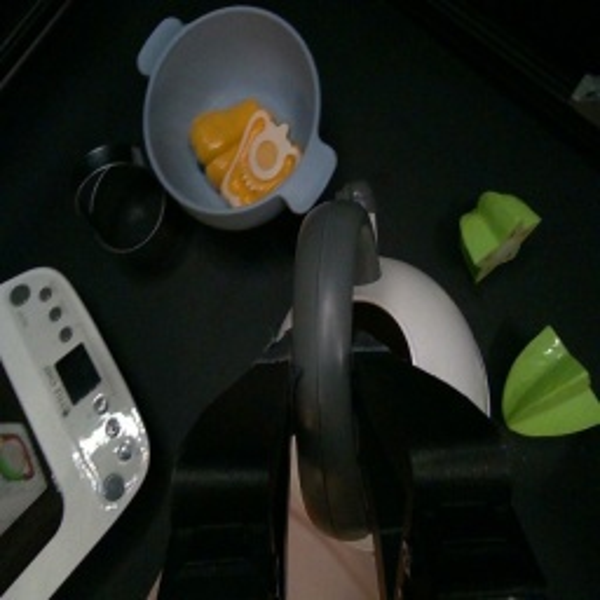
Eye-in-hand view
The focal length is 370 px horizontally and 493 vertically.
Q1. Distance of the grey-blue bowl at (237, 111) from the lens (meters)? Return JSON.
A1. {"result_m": 0.305}

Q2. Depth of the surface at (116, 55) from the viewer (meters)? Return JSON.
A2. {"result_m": 0.378}

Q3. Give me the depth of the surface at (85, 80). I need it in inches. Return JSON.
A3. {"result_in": 14.8}

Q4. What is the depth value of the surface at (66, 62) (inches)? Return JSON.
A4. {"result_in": 15.2}

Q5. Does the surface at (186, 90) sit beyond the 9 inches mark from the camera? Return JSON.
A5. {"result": true}

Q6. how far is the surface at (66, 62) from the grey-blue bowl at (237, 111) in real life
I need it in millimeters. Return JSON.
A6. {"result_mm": 223}

